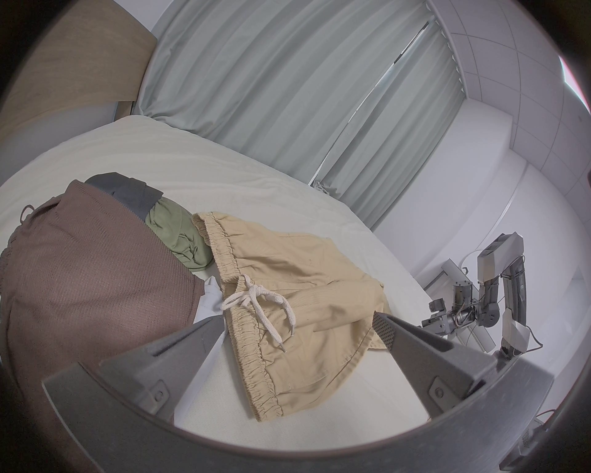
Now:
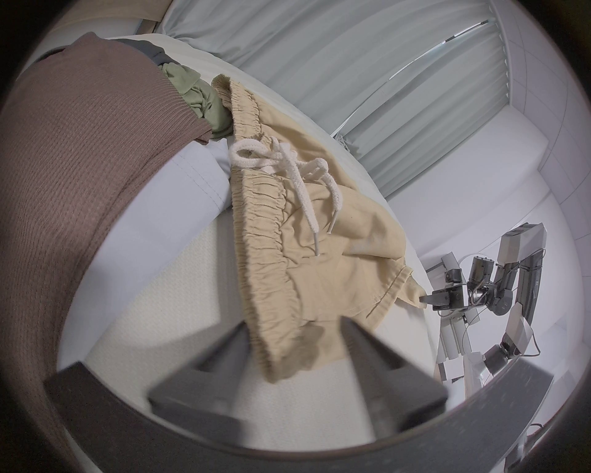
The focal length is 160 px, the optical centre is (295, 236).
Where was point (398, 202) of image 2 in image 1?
[385, 227]
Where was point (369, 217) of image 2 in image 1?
[326, 308]
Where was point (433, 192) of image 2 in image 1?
[416, 208]
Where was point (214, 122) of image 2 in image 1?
[202, 261]
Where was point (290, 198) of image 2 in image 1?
[261, 328]
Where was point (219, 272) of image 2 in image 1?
[231, 374]
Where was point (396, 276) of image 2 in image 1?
[365, 335]
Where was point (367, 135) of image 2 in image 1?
[342, 176]
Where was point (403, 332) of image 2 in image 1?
[384, 373]
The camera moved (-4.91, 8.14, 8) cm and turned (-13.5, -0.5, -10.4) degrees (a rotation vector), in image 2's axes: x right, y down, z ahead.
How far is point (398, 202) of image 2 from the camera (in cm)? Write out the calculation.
In image 1: (385, 227)
Lens distortion: too large to triangulate
Depth by eye ~ 193.0 cm
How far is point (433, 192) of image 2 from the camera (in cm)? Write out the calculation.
In image 1: (416, 208)
Lens distortion: too large to triangulate
Depth by eye ~ 161.5 cm
